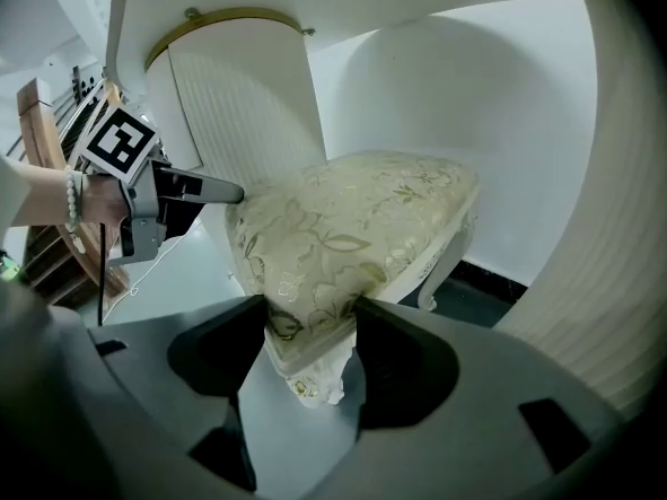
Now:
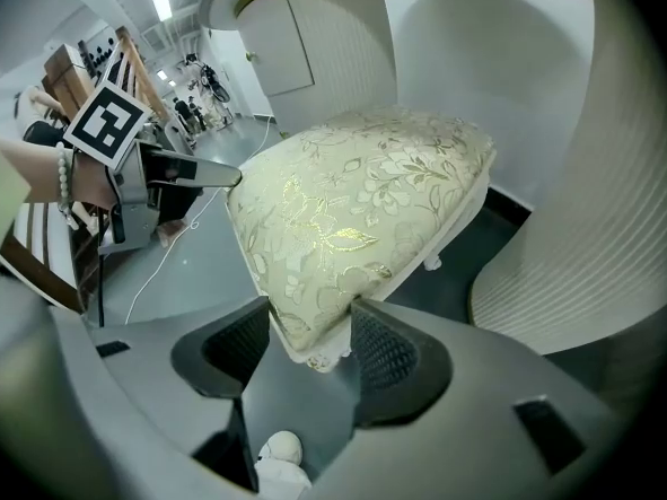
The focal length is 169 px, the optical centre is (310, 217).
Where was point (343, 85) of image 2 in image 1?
[237, 168]
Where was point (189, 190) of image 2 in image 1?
moved
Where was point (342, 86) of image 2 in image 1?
[236, 170]
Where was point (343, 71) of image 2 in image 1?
[235, 151]
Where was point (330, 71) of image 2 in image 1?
[218, 153]
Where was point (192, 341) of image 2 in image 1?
on the gripper
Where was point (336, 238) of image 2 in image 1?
moved
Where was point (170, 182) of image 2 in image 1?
moved
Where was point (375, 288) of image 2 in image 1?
moved
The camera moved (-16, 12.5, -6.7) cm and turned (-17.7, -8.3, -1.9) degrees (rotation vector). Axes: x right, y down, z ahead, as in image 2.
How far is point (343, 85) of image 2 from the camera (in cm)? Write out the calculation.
Same point in image 1: (237, 168)
Lens distortion: too large to triangulate
Depth ≈ 32.4 cm
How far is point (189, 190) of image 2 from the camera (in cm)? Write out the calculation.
Same point in image 1: it moved, so can't triangulate
Depth ≈ 19.0 cm
